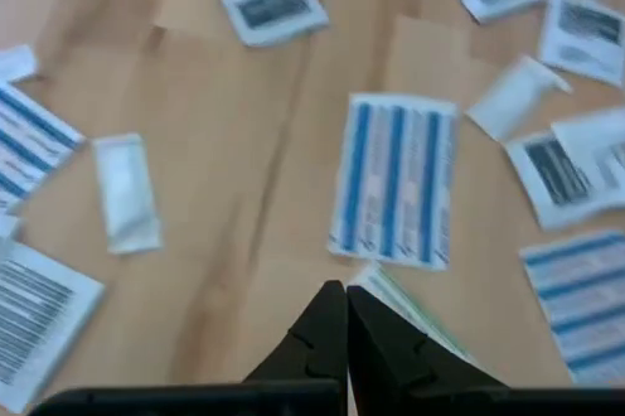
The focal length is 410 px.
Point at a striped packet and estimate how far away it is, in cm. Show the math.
Pixel: (393, 177)
Edges: (340, 170), (448, 186)
Size in pixels = √((448 − 340)² + (186 − 170)²) = 109 px
Physical size ≈ 5.4 cm
Depth = focal length × physical size / size in pixels = 410 × 5.4 / 109 = 20.3 cm
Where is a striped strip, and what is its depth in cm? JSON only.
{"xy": [363, 115], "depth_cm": 21.1}
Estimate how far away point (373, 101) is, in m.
0.214
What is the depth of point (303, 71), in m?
0.218
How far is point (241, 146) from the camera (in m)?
0.201
